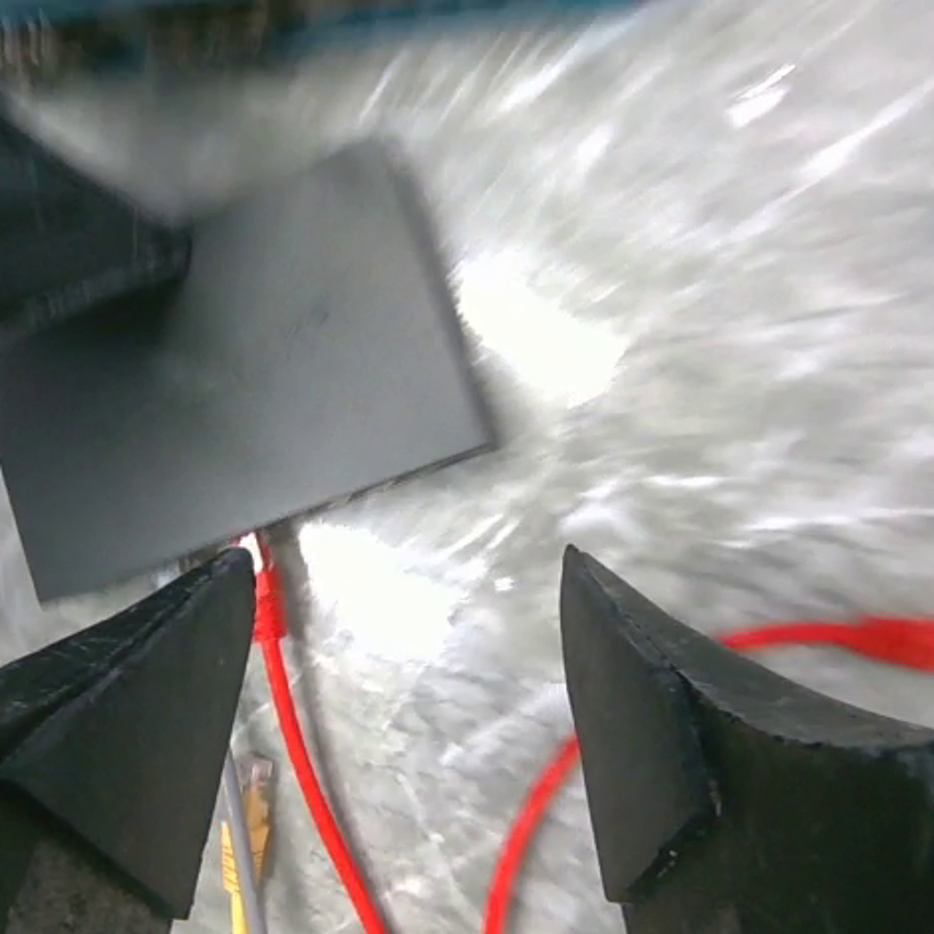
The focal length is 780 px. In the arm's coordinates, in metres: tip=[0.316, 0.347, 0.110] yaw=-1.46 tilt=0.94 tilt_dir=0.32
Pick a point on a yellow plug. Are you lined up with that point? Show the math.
Yellow plug: pixel (259, 776)
Spot straight below the gripper: (500, 542)
Gap right in the image ≈ -0.081 m
Gap up in the image ≈ -0.080 m
Image right, in the arm's axes = (cos(yaw), sin(yaw)) = (cos(-1.46), sin(-1.46)) = (0.111, -0.994)
Image up, in the arm's axes = (-sin(yaw), cos(yaw)) = (0.994, 0.111)
Move = gap right × image right + gap up × image up = -0.081 × (0.111, -0.994) + (-0.080) × (0.994, 0.111) = (-0.089, 0.072) m
Goal = tip + move = (0.316, 0.347) + (-0.089, 0.072) = (0.227, 0.419) m
Length of the move = √((-0.089)² + 0.072²) = 0.114 m
Lined up (within 0.02 m)? 0.114 ≥ 0.02, so no
